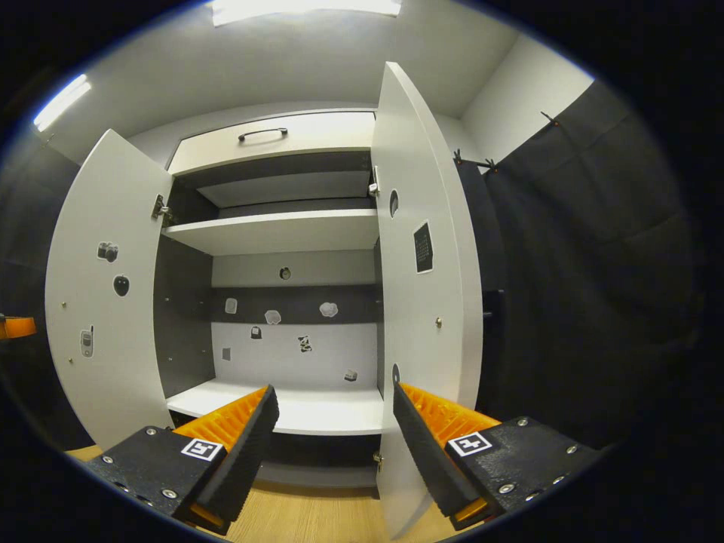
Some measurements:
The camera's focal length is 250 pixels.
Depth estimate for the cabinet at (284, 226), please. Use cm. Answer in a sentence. From where the picture was taken, the cabinet at (284, 226) is about 49.8 centimetres away.
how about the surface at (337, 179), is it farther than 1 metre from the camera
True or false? False
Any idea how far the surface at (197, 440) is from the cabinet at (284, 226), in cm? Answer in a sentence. As the crow flies, the surface at (197, 440) to the cabinet at (284, 226) is 49.3 centimetres.
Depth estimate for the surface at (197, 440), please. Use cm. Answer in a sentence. From where the picture was taken, the surface at (197, 440) is about 5.5 centimetres away.
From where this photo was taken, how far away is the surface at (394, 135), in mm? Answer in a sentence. From the viewpoint of this photo, the surface at (394, 135) is 272 millimetres away.
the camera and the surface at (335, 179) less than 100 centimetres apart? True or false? True
